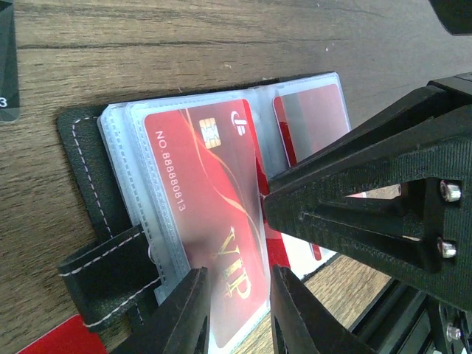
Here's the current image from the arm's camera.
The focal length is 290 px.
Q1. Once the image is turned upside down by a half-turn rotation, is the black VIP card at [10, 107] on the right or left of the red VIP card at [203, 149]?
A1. right

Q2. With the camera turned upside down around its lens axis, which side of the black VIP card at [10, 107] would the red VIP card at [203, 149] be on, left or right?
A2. left

